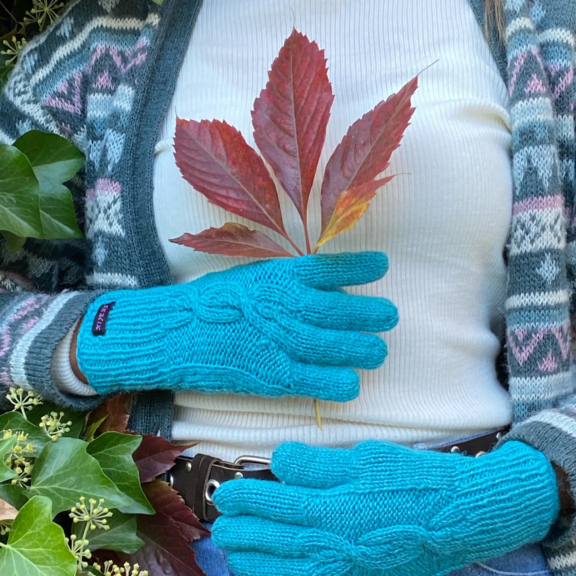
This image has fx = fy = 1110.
Operator: please estimate depth for the brown leather belt
A rough figure will do.
Robot: 864 mm
Operator: What's the depth to the turquoise knitted glove near [377, 521]? A rough figure will do.
Robot: 796 mm
Operator: Range to the red autumn leaf near [294, 116]? A rough figure will do.
Robot: 781 mm
Operator: The glove cuff near [512, 497] is less than 1600 mm from camera, true? True or false?
Robot: True
Operator: Work out how far the green ivy leaf near [76, 479] is from the camera's viewpoint. A rough figure will do.
Robot: 760 mm
Operator: So how far away from us is pixel [526, 306] in this picture? A rough figure will do.
Robot: 874 mm
Operator: How far is pixel [127, 197] from where the picture was taken? A rough figure will do.
Robot: 897 mm
